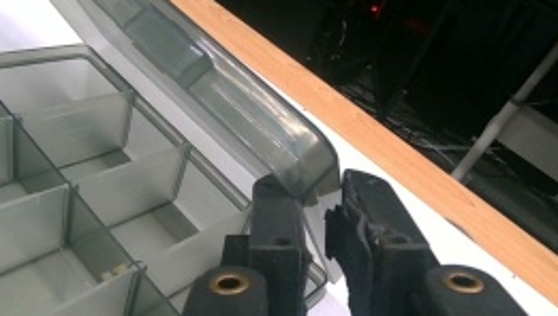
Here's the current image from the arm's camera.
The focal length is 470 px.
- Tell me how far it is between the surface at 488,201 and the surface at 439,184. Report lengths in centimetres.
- ~143.2 centimetres
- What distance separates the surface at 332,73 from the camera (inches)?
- ~76.2 inches
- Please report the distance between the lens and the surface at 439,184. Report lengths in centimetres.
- ~41.2 centimetres
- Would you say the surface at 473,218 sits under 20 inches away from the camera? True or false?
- true
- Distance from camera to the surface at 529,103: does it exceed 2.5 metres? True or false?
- false
